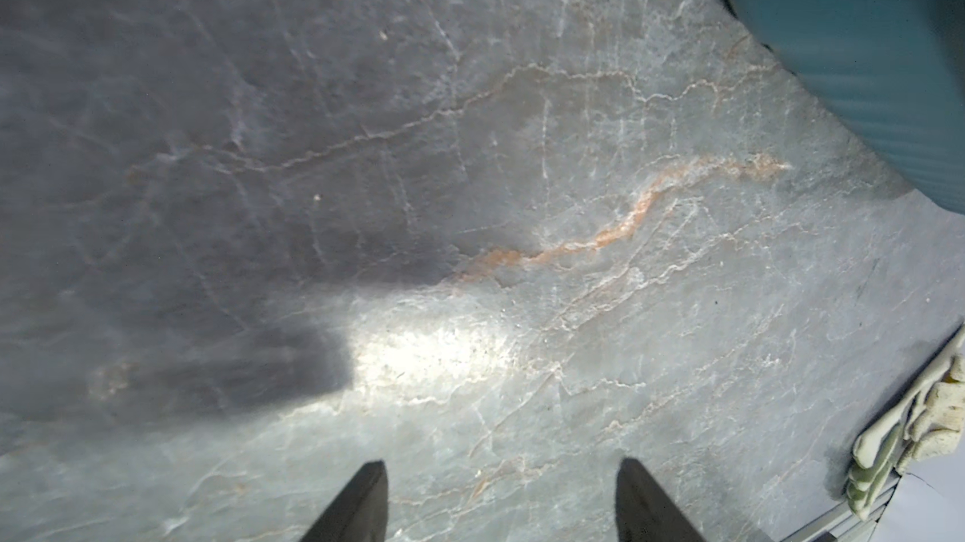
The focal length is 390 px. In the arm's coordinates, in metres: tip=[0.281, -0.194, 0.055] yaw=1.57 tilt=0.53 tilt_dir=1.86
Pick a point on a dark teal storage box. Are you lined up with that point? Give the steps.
Dark teal storage box: at (893, 15)
Spot straight below the gripper: (432, 393)
Offset right in the image ≈ 0.098 m
Offset up in the image ≈ 0.102 m
Image right, in the arm's axes = (cos(yaw), sin(yaw)) = (cos(1.57), sin(1.57)) = (0.001, 1.000)
Image up, in the arm's axes = (-sin(yaw), cos(yaw)) = (-1.000, 0.001)
Move = offset right × image right + offset up × image up = 0.098 × (0.001, 1.000) + 0.102 × (-1.000, 0.001) = (-0.102, 0.098) m
New position = tip + move = (0.281, -0.194) + (-0.102, 0.098) = (0.179, -0.096) m
Distance to move = √((-0.102)² + 0.098²) = 0.141 m
Lined up (within 0.02 m)? 0.141 ≥ 0.02, so no
